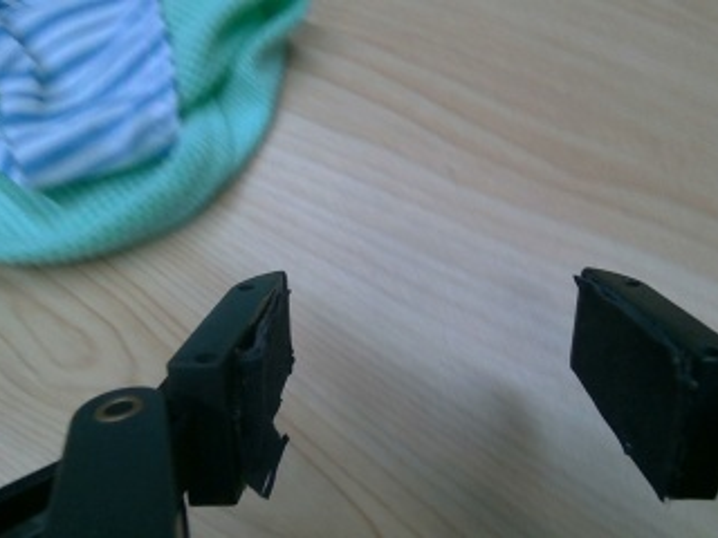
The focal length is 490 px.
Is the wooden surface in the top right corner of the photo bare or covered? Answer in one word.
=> Bare
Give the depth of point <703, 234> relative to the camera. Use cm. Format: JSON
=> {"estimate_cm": 14.1}
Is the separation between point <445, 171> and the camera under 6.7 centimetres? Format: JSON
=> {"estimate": false}
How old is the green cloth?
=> The photo can't show how old the green cloth is.
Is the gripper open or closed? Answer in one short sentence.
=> The gripper is open.
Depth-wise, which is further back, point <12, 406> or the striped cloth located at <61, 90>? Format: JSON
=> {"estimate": "striped cloth located at <61, 90>"}
